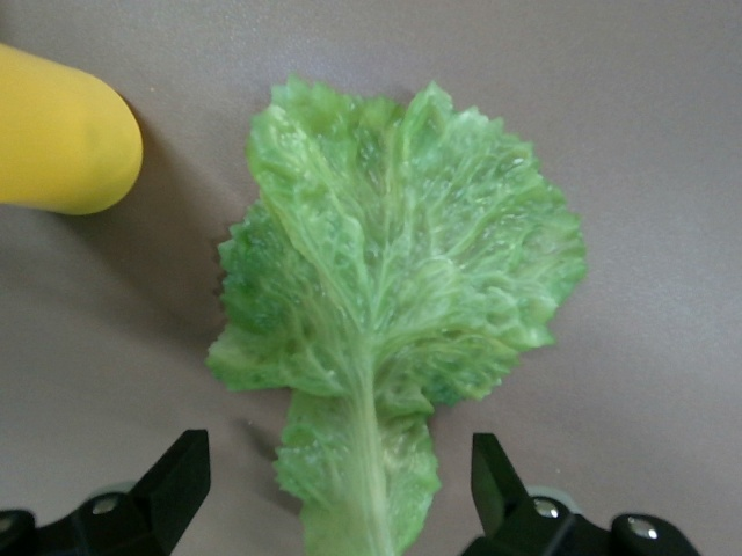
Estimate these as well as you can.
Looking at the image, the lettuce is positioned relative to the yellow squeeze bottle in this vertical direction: down.
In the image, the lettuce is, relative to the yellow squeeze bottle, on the right.
